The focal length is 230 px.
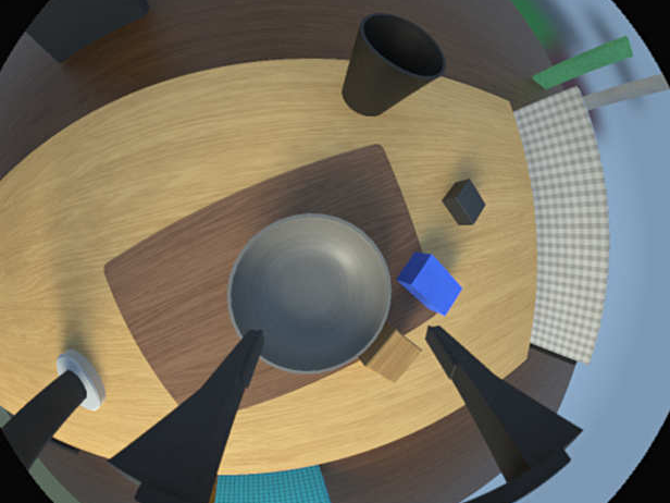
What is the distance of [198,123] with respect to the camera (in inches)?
7.24

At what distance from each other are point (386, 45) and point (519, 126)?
41.7 centimetres

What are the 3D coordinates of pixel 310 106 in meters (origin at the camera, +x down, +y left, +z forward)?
(-0.152, 0.025, 0.212)

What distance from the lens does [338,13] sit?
0.913m

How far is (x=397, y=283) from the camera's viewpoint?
24.7cm

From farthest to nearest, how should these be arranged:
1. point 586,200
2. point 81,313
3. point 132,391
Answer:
point 586,200
point 132,391
point 81,313

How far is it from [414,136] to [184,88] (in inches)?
10.74

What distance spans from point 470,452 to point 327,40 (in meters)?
3.614

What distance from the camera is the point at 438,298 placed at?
0.226 metres

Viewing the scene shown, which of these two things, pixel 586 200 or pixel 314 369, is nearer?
pixel 314 369

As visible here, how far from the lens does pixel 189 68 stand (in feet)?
2.471

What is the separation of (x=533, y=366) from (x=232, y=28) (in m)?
3.699

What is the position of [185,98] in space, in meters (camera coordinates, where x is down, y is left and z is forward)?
(-0.164, 0.160, 0.176)

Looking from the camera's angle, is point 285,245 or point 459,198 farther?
point 459,198

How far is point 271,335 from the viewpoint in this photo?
200 millimetres

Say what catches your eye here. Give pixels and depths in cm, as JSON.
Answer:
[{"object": "block", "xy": [430, 282], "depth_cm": 22.1}, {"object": "bowl", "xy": [310, 292], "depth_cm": 21.9}, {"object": "cube", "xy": [389, 354], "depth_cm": 20.0}, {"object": "cup", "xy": [380, 76], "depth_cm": 14.8}]

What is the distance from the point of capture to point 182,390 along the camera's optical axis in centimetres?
19.3

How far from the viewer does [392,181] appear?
0.238m
